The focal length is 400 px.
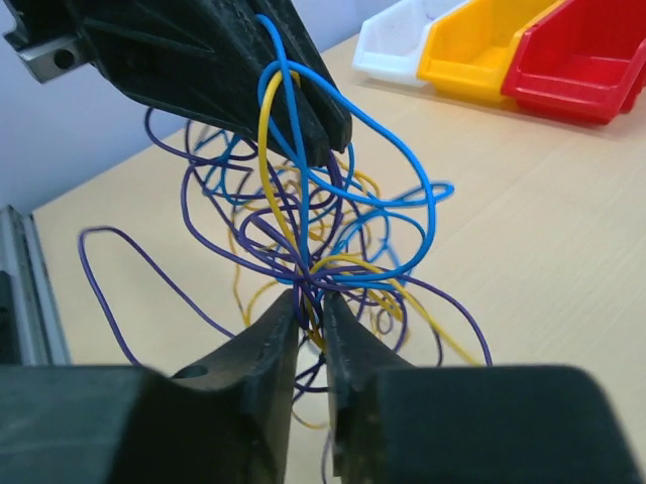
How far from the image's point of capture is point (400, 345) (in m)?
0.292

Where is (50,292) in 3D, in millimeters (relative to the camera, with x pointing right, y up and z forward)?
(-308, -54, 444)

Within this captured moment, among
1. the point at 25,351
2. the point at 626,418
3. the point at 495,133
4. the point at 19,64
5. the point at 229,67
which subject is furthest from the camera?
the point at 19,64

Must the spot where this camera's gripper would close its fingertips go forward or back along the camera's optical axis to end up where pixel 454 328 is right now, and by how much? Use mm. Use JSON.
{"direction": "forward", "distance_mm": 145}

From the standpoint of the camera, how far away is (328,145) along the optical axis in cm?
11.4

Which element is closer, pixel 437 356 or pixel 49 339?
pixel 437 356

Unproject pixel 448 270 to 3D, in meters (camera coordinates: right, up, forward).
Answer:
(0.103, -0.022, 0.332)

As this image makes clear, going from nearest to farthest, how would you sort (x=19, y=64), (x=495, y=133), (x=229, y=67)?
1. (x=229, y=67)
2. (x=495, y=133)
3. (x=19, y=64)

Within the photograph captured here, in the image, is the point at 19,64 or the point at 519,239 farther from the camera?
the point at 19,64

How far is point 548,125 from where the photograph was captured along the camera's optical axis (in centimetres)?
43.6

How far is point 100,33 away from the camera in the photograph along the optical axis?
12.2 centimetres

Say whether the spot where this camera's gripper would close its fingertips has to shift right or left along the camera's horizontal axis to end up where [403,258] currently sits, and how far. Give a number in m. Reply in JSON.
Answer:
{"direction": "right", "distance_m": 0.074}

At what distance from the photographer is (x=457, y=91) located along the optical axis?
50.7 centimetres

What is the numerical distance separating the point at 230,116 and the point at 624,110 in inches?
18.06

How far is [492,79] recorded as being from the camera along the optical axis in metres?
0.460

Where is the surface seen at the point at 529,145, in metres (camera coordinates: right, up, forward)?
(0.217, 0.106, 0.421)

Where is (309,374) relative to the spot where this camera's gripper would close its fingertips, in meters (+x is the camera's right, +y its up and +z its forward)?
(-0.006, -0.076, 0.143)

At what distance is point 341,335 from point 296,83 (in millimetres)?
66

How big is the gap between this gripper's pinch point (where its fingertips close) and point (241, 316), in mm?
218

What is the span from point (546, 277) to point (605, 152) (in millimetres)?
175

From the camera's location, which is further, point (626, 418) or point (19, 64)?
point (19, 64)

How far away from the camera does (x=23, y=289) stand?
0.444m

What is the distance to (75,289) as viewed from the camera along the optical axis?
43.5 centimetres

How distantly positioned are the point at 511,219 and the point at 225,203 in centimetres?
31.4

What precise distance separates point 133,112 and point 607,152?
66.8 cm

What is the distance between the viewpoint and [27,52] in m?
0.130

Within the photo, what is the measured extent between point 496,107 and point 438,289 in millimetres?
289
